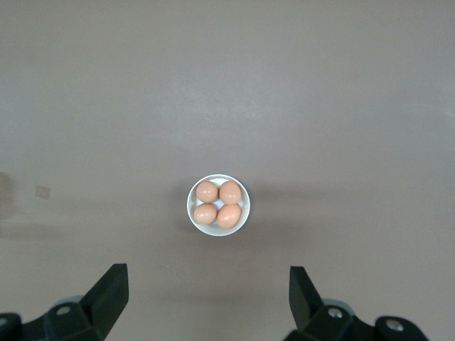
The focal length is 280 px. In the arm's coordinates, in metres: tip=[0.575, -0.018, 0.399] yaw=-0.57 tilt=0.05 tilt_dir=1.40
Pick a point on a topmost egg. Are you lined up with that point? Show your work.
Topmost egg: pixel (229, 190)
Going straight down, the gripper lands at: (225, 190)
Error right in the image ≈ 0.009 m
Error up in the image ≈ 0.000 m
Image right, in the arm's axes = (cos(yaw), sin(yaw)) = (cos(-0.57), sin(-0.57)) = (0.842, -0.540)
Image up, in the arm's axes = (-sin(yaw), cos(yaw)) = (0.540, 0.842)
Move = error right × image right + error up × image up = 0.009 × (0.842, -0.540) + 0.000 × (0.540, 0.842) = (0.008, -0.005) m
Goal = tip + move = (0.575, -0.018) + (0.008, -0.005) = (0.583, -0.023) m
Length of the move = √(0.008² + (-0.005)²) = 0.009 m
Lined up (within 0.02 m)? 0.009 < 0.02, so yes
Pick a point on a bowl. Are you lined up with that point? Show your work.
Bowl: pixel (218, 179)
Going straight down, the gripper lands at: (225, 190)
Error right in the image ≈ -0.014 m
Error up in the image ≈ 0.017 m
Image right, in the arm's axes = (cos(yaw), sin(yaw)) = (cos(-0.57), sin(-0.57)) = (0.842, -0.540)
Image up, in the arm's axes = (-sin(yaw), cos(yaw)) = (0.540, 0.842)
Move = error right × image right + error up × image up = -0.014 × (0.842, -0.540) + 0.017 × (0.540, 0.842) = (-0.003, 0.022) m
Goal = tip + move = (0.575, -0.018) + (-0.003, 0.022) = (0.572, 0.004) m
Length of the move = √((-0.003)² + 0.022²) = 0.022 m
Lined up (within 0.02 m)? 0.022 ≥ 0.02, so no
